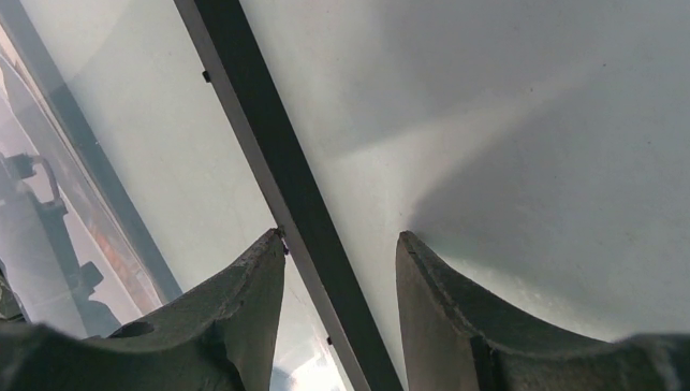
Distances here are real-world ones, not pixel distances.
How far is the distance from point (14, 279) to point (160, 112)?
0.193 metres

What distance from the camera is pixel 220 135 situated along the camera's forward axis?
215 mm

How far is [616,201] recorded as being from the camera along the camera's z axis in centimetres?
9.4

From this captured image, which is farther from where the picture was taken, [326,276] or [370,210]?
[326,276]

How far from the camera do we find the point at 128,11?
0.222m

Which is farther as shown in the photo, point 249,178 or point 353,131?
point 249,178

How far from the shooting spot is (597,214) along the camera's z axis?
0.324 ft

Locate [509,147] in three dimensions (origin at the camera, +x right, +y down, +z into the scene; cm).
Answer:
(3.8, -1.1, 10.6)

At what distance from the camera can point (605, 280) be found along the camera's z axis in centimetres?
10.5

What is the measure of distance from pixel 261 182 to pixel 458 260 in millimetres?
82

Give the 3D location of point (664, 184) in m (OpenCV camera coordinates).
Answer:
(0.060, -0.002, 0.086)

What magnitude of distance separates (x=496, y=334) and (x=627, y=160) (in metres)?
0.045

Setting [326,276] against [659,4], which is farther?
[326,276]

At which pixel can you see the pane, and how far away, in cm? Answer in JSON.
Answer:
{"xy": [25, 174], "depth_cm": 44.3}

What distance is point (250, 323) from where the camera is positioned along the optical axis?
9.2 cm

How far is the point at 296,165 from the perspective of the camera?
6.71 inches

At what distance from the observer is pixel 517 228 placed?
0.116 metres

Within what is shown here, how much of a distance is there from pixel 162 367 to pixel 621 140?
0.283ft
